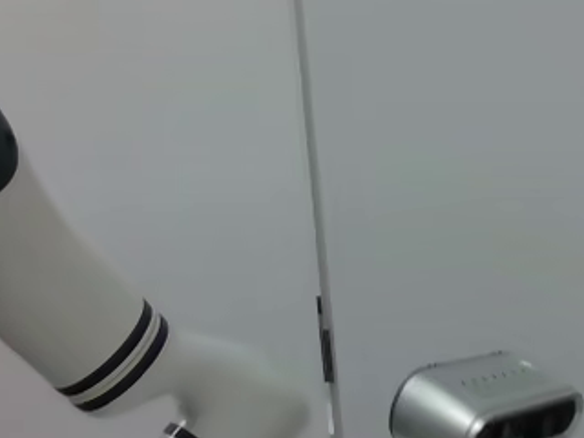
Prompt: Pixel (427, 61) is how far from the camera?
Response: 923 millimetres.

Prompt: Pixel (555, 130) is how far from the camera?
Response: 936 millimetres.

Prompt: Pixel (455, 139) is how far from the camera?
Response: 925 millimetres.

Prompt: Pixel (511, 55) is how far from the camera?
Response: 933 millimetres.

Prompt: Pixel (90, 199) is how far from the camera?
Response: 887 millimetres.

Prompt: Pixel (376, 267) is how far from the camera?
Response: 914 millimetres.

